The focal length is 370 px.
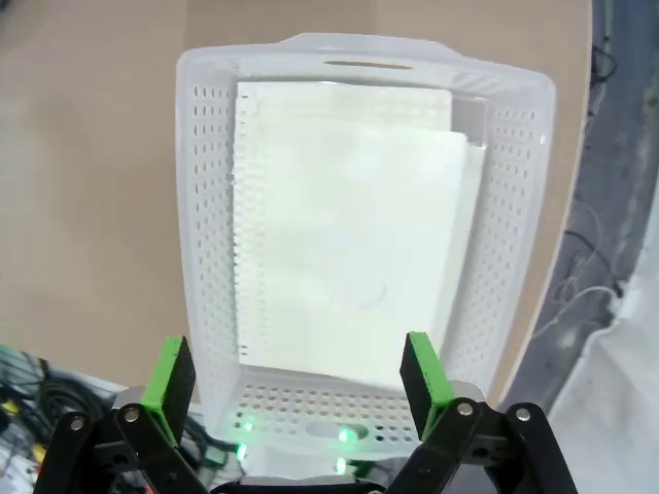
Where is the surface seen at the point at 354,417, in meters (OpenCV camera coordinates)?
(0.021, 0.137, 0.298)

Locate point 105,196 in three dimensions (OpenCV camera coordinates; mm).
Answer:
(-197, -52, 284)

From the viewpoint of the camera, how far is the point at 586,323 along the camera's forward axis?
1.215 metres

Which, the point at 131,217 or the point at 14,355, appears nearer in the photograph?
the point at 131,217

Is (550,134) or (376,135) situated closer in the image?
(550,134)

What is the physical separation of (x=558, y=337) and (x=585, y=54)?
1321mm

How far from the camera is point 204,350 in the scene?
0.248 m

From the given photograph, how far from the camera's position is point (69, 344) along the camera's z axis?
34.7cm

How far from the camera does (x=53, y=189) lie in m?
0.284

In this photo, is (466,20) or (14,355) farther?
(14,355)

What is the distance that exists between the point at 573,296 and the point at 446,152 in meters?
1.258

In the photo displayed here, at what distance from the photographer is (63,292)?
0.323 m

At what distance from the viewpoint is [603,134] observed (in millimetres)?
975

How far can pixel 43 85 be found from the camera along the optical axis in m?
0.248

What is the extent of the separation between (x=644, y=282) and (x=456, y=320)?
4.171ft

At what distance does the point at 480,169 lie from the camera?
258 millimetres

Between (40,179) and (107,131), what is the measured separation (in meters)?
0.101

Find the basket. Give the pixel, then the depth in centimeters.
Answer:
[195, 205], 21.5 centimeters
